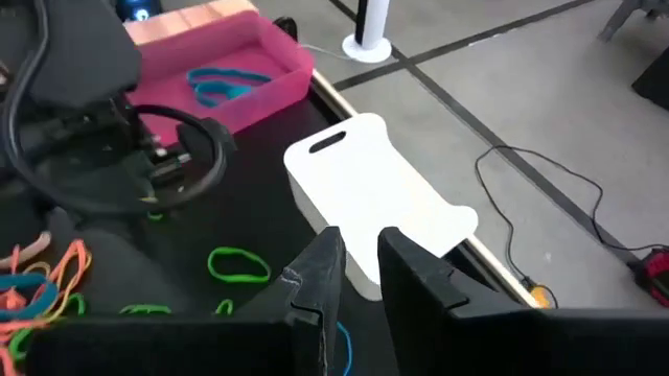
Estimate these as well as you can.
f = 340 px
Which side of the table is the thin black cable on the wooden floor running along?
The floor isn't wooden, it's grey tile with dark lines, and the cable is off to the right of the table.

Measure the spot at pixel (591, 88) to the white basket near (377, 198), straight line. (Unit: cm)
220

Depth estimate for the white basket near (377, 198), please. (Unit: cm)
44

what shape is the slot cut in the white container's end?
elongated rounded slot

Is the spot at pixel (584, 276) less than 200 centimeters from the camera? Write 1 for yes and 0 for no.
1

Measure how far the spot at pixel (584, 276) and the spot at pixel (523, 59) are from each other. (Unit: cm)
142

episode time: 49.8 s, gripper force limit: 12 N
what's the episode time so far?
The episode time is 49.8 s.

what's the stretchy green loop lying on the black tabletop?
a rubber band

